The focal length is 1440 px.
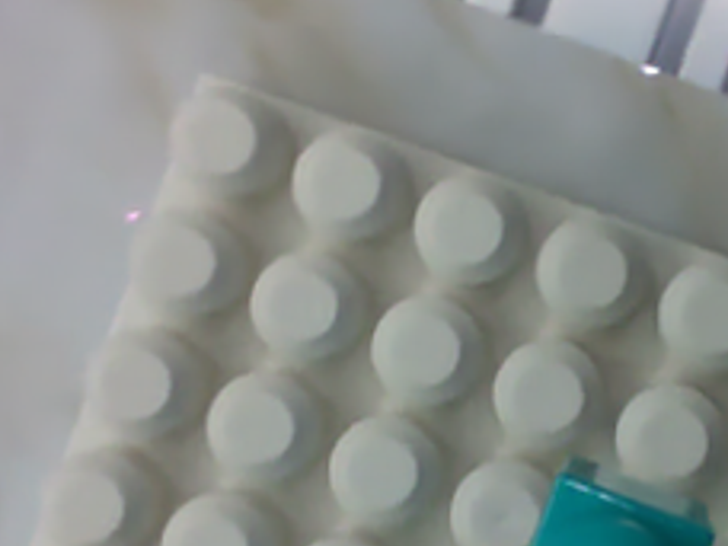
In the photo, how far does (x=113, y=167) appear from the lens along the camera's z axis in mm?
407

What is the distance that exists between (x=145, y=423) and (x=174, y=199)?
5.6cm

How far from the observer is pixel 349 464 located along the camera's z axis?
352 millimetres

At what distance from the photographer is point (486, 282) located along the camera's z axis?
35.3 cm

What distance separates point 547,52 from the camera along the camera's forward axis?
0.39 metres

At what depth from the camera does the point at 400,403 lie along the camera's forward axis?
35.6cm

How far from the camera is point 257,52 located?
0.40 meters

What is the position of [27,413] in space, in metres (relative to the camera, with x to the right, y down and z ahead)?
(-0.090, 0.038, 0.406)

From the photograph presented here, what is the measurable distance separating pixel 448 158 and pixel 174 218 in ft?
0.25

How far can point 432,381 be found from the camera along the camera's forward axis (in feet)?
1.14

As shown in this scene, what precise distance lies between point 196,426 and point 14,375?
0.225 ft

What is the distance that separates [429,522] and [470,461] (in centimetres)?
1.8

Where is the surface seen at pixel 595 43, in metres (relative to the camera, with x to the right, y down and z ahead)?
(0.063, -0.063, 0.391)

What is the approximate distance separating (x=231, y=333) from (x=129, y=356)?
25 millimetres

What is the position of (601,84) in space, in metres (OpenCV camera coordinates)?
(0.064, -0.051, 0.387)

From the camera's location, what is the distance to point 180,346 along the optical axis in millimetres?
363

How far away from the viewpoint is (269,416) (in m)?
0.35

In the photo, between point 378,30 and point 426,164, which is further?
point 378,30
